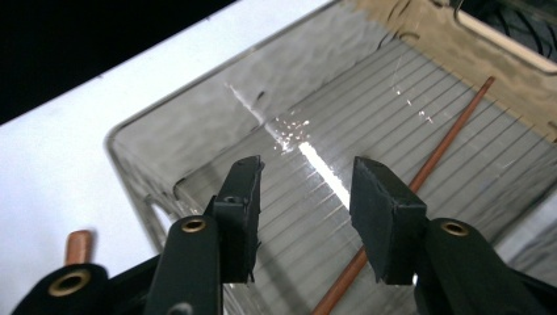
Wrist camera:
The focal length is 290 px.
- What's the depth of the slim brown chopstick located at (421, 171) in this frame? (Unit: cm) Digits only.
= 20.0
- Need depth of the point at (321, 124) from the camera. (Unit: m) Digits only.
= 0.227
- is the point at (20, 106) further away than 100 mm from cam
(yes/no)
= yes
